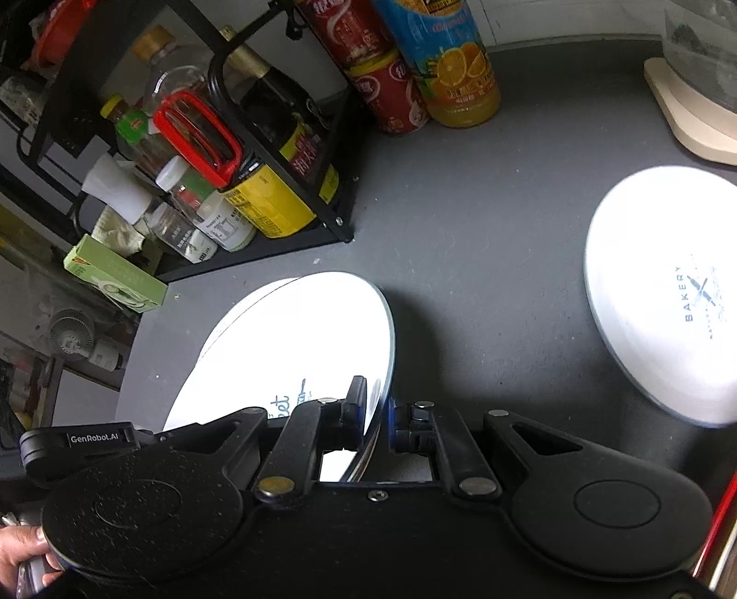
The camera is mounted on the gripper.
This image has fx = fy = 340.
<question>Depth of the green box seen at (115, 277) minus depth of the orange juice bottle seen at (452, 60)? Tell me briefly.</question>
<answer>The green box seen at (115, 277) is 5 inches farther back.</answer>
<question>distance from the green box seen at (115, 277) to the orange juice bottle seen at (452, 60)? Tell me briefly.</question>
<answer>Straight line: 19 inches.</answer>
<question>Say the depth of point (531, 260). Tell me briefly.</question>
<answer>9 inches or so.</answer>
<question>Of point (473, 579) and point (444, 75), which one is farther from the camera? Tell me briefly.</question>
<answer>My answer is point (444, 75).</answer>
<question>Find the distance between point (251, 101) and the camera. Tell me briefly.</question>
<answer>About 9 inches.</answer>
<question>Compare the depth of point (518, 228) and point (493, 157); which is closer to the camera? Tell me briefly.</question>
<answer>The nearer one is point (518, 228).</answer>
